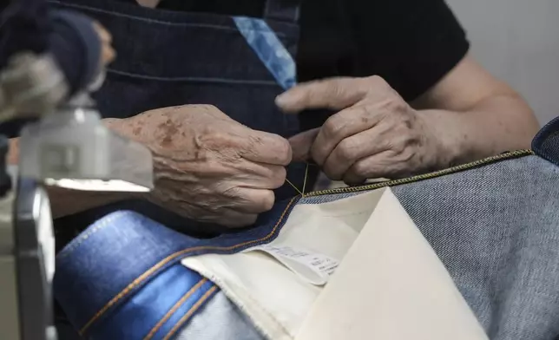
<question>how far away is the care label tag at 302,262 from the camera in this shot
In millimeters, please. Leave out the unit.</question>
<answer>671</answer>
